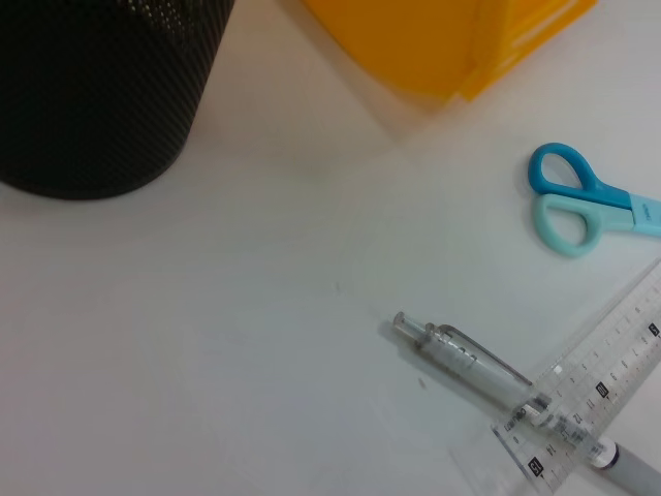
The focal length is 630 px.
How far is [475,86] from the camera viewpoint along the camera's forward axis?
235mm

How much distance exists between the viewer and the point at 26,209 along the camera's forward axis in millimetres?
195

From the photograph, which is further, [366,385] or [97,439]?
[366,385]

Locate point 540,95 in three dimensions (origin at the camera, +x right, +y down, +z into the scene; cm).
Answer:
(10.6, -7.6, 31.0)

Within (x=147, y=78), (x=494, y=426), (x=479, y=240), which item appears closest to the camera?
(x=147, y=78)

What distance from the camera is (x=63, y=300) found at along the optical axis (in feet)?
0.618

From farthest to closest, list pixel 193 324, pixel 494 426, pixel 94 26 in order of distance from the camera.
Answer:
pixel 494 426, pixel 193 324, pixel 94 26

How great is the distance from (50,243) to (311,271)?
3.35 inches

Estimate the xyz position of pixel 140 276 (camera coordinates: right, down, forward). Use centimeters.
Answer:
(-5.8, 0.8, 20.0)

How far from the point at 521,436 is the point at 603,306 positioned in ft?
0.260

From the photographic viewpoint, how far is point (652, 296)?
28.2 cm

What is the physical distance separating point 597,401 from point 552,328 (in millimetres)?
32

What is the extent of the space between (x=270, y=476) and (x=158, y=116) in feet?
0.365

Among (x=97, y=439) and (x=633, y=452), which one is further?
(x=633, y=452)

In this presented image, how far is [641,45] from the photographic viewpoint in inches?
14.24

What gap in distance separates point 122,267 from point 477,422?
13.3 centimetres

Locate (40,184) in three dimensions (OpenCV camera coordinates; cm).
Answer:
(-8.6, -2.0, 19.3)

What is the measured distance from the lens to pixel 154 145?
7.58 inches

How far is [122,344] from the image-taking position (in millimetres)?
190

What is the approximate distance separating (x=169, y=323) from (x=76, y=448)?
0.143 ft

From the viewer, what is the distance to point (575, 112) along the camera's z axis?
315 millimetres

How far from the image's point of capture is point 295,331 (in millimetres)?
212
